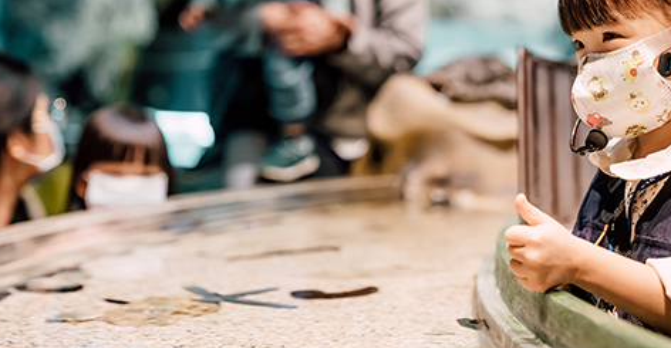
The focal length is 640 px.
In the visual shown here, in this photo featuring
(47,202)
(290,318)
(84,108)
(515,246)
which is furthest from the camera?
(84,108)

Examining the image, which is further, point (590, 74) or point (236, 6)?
point (236, 6)

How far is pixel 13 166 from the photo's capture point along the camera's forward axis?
109 inches

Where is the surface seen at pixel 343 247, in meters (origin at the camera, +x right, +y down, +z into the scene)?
(0.03, 0.25, 2.18)

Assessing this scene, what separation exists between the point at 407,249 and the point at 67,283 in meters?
1.00

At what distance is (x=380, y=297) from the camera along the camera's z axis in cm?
146

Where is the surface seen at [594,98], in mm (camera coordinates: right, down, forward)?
(332, -96, 794)

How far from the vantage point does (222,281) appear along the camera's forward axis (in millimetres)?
1682

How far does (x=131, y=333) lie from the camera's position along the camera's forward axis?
1.25 m

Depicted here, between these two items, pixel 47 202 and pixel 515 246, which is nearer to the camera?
pixel 515 246

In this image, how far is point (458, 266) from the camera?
1.80 m

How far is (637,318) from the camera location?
75 centimetres

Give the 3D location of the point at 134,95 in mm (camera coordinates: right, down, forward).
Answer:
(-1300, -510, 4242)

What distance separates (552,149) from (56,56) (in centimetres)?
320

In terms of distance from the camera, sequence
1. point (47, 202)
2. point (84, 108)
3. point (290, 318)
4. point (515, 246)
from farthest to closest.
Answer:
point (84, 108) > point (47, 202) > point (290, 318) > point (515, 246)

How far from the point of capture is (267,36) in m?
4.04

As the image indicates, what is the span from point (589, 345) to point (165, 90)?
385 centimetres

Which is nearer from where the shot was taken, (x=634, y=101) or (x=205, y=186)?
(x=634, y=101)

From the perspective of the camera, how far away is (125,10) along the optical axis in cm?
407

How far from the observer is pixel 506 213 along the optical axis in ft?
10.1

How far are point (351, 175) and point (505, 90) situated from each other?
1148mm

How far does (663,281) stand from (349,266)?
4.06 feet

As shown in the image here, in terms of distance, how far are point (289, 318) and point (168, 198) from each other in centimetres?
185
